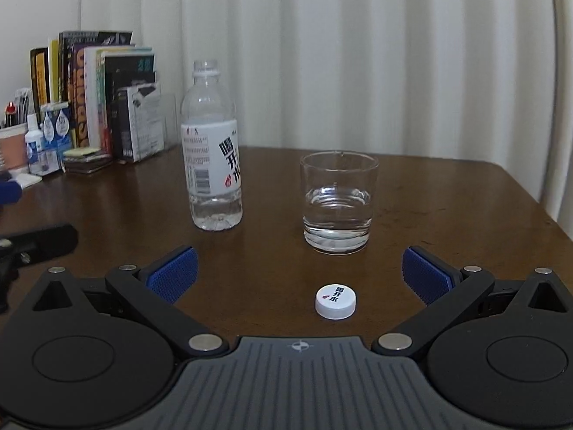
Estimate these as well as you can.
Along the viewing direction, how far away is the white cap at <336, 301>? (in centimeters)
20.9
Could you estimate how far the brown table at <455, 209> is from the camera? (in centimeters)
36.8
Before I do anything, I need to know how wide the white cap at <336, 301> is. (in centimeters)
2.8
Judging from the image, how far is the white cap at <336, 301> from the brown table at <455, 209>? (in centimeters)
23.4
